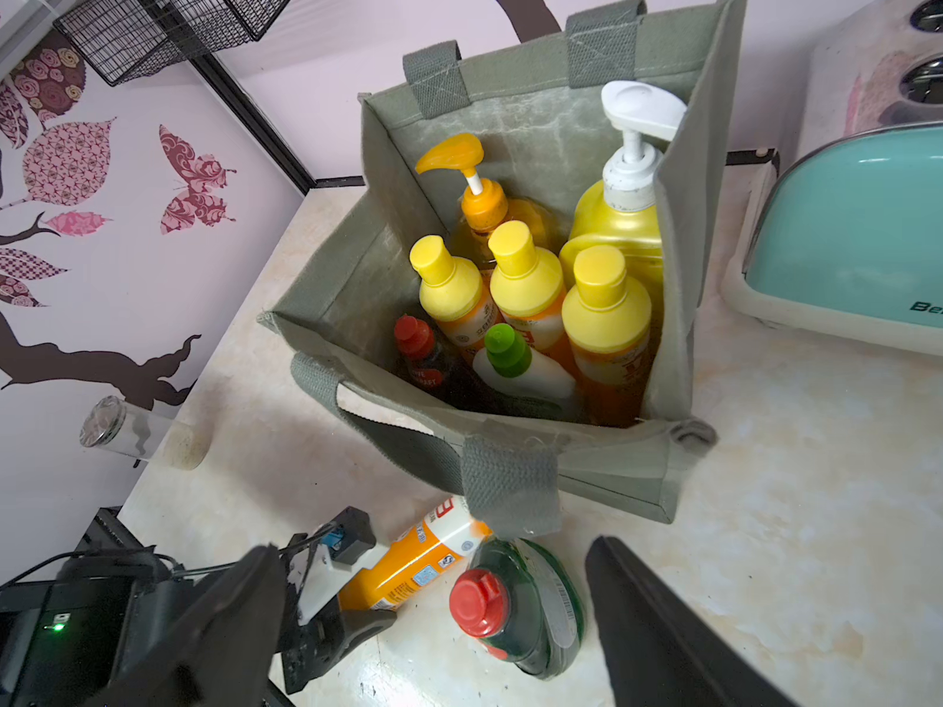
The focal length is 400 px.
(1) Sorting by position in the frame with the lowest in the image listed first, which of the mint toaster seen at (887,245) or the green red-capped Fairy bottle seen at (521,605) comes first?
(a) the green red-capped Fairy bottle (b) the mint toaster
Solution: a
(2) If the image were flipped only top to bottom, which side of the green red-capped Fairy bottle seen at (521,605) would the mint toaster seen at (887,245) be on, left or right?
(a) left (b) right
Solution: b
(3) Looking from the camera, should the label 'the mint toaster seen at (887,245) is on the right of the green red-capped Fairy bottle seen at (521,605)' be rejected?
(a) no (b) yes
Solution: a
